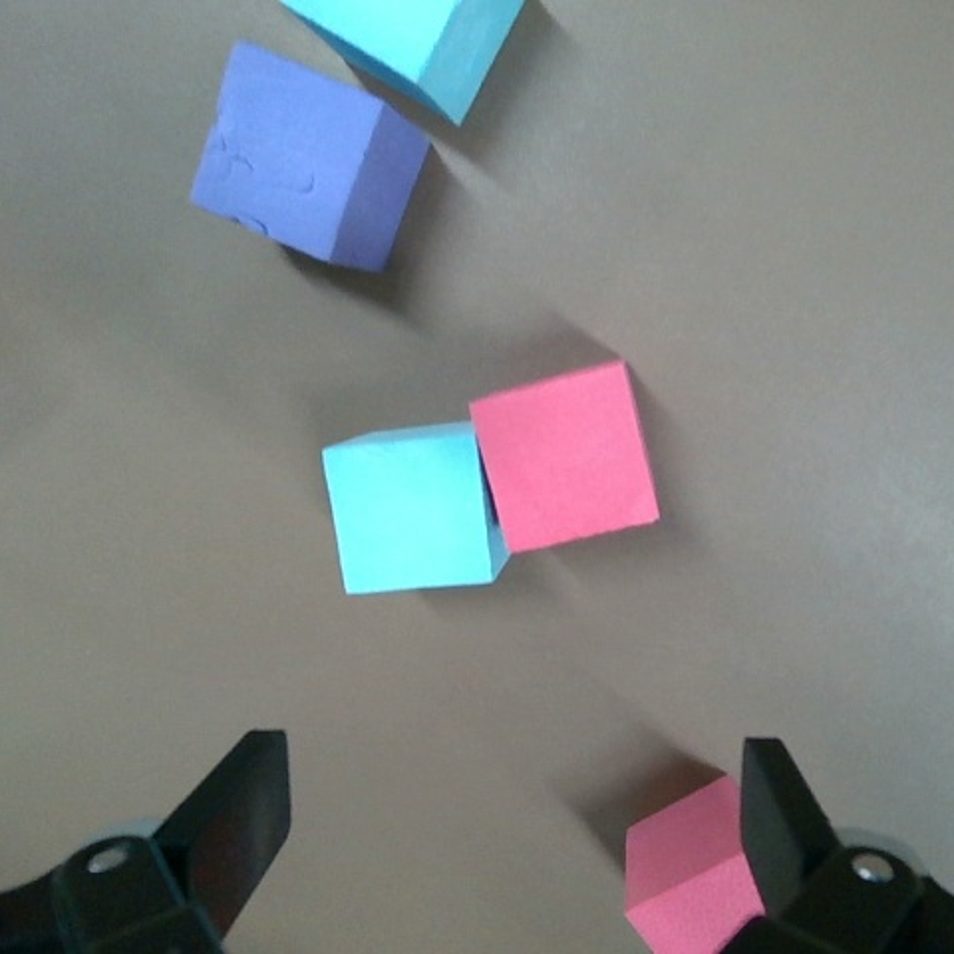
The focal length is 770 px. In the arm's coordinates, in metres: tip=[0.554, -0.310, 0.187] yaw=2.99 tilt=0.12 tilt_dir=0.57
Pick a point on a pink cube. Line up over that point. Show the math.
Pink cube: at (692, 895)
Where the gripper would land: (581, 550)
Gap right in the picture ≈ 0.049 m
Gap up in the picture ≈ -0.133 m
Picture right, in the arm's axes = (cos(yaw), sin(yaw)) = (cos(2.99), sin(2.99)) = (-0.989, 0.151)
Picture up, in the arm's axes = (-sin(yaw), cos(yaw)) = (-0.151, -0.989)
Move = gap right · picture right + gap up · picture up = 0.049 · (-0.989, 0.151) + (-0.133) · (-0.151, -0.989) = (-0.028, 0.139) m
New position = tip + move = (0.554, -0.310) + (-0.028, 0.139) = (0.526, -0.171) m
Length of the move = √((-0.028)² + 0.139²) = 0.142 m
Lined up already (within 0.02 m)? 0.142 ≥ 0.02, so no
